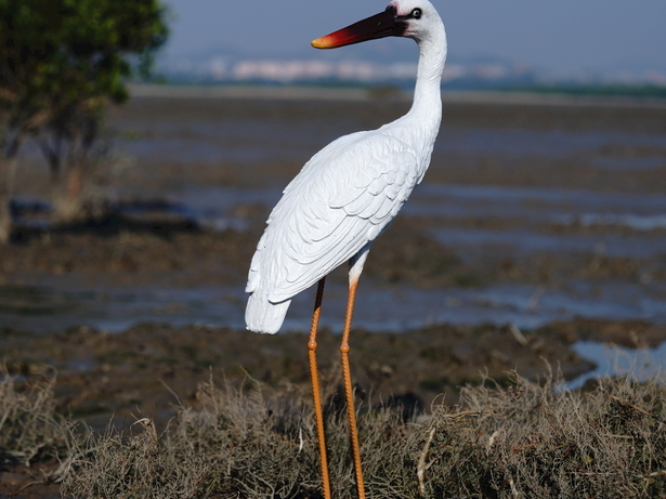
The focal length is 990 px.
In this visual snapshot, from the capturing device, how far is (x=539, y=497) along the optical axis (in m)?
4.82

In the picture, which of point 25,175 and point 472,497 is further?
point 25,175

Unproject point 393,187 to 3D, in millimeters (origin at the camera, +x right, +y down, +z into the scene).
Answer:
(301, -307, 4927)

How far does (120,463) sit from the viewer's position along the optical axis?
474 centimetres

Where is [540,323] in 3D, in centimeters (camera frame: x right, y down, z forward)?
(236, 84, 1125)

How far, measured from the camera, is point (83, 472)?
477cm

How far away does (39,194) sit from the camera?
840 inches

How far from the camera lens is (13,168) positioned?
14768 mm

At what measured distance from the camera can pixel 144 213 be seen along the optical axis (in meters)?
18.4

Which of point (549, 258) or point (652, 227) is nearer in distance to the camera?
point (549, 258)

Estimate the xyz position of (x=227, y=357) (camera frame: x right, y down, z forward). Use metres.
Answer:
(-0.96, 0.99, 8.99)

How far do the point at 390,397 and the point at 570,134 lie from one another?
38605 mm

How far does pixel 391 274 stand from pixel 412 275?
295 millimetres

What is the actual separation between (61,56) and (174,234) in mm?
3337

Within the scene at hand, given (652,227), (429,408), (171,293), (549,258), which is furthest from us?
(652,227)

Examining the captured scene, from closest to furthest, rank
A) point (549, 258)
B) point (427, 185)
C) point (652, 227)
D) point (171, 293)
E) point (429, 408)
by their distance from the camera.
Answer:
point (429, 408), point (171, 293), point (549, 258), point (652, 227), point (427, 185)

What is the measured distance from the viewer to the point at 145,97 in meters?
78.2

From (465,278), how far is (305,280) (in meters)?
9.07

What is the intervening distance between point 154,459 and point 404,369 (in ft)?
13.6

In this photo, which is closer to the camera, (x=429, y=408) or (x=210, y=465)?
(x=210, y=465)

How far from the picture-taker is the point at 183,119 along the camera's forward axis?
160ft

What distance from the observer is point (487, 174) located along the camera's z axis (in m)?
26.8

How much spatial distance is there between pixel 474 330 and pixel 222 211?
10124 millimetres
